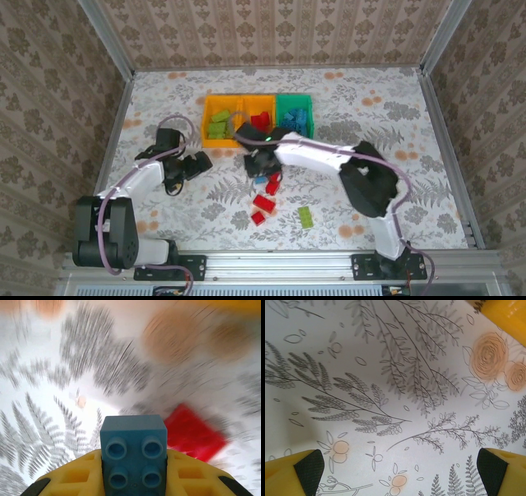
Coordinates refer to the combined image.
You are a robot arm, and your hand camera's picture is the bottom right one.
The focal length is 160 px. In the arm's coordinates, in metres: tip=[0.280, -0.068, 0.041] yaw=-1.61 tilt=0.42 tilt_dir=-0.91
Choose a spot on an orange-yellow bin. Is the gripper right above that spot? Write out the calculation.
Orange-yellow bin: pixel (505, 316)
Where the gripper would land: (387, 436)
Error right in the image ≈ 0.072 m
Error up in the image ≈ 0.082 m
Image right, in the arm's axes = (cos(yaw), sin(yaw)) = (cos(-1.61), sin(-1.61)) = (-0.039, -0.999)
Image up, in the arm's axes = (-sin(yaw), cos(yaw)) = (0.999, -0.039)
Move = error right * image right + error up * image up = 0.072 * (-0.039, -0.999) + 0.082 * (0.999, -0.039) = (0.079, -0.075) m
Target = tip + move = (0.280, -0.068) + (0.079, -0.075) = (0.359, -0.143) m
Length of the move = sqrt(0.079^2 + (-0.075)^2) = 0.109 m
Lined up (within 0.02 m)? 0.109 >= 0.02, so no
